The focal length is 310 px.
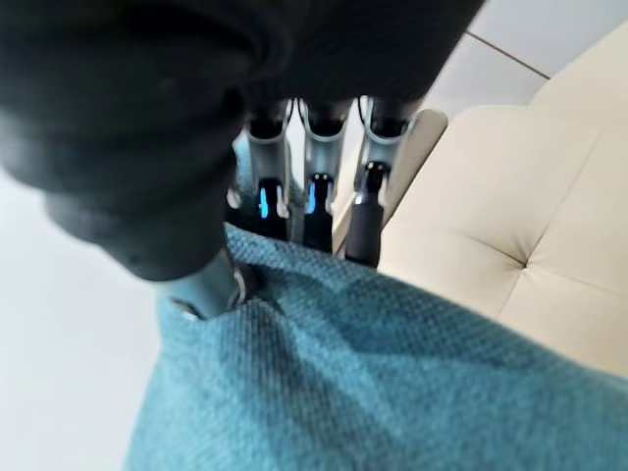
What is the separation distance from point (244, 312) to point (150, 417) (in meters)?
0.04

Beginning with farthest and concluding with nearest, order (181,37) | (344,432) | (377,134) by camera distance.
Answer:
(377,134), (344,432), (181,37)

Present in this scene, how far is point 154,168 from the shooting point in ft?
0.17

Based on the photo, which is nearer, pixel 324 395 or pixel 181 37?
pixel 181 37

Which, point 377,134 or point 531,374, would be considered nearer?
point 531,374

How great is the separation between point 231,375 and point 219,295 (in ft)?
0.07

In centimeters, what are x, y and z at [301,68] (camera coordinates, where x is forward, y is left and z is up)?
(6.0, 0.0, 3.5)

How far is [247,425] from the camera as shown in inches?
2.87

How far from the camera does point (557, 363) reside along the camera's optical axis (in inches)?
3.00

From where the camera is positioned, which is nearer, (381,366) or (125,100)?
(125,100)

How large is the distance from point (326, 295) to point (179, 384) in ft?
0.15

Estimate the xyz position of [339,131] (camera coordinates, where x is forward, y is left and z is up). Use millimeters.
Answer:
(130, -17, 50)

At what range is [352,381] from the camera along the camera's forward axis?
0.261ft

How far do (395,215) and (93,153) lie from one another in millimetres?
597

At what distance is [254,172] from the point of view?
133mm

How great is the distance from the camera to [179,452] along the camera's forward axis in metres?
0.08

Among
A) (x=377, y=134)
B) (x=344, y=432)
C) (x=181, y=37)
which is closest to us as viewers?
(x=181, y=37)

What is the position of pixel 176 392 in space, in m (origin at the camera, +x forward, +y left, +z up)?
(0.085, 0.033, -0.039)

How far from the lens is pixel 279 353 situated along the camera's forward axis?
82 mm

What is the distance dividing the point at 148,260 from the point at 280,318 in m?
0.04

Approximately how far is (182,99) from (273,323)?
60 millimetres

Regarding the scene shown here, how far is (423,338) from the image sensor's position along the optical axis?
3.21 inches

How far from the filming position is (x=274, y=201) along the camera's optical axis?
138 mm
